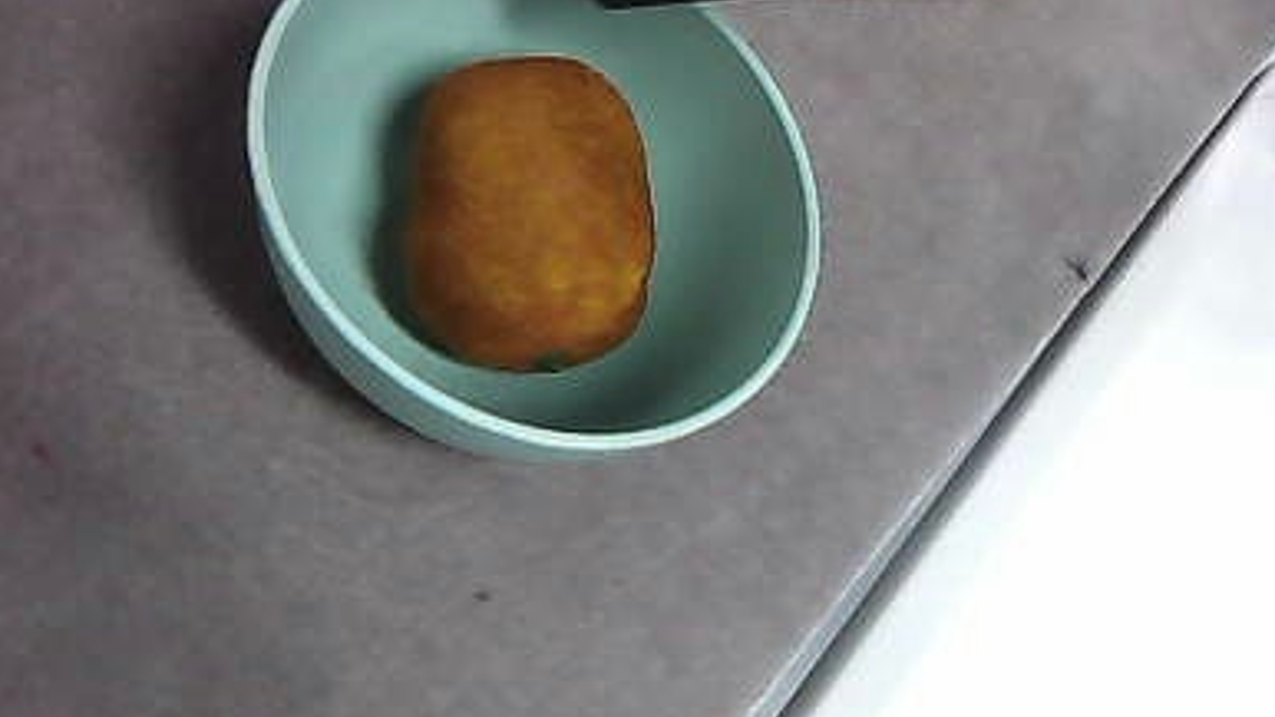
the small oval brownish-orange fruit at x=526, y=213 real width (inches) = 2
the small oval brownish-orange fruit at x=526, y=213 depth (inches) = 12
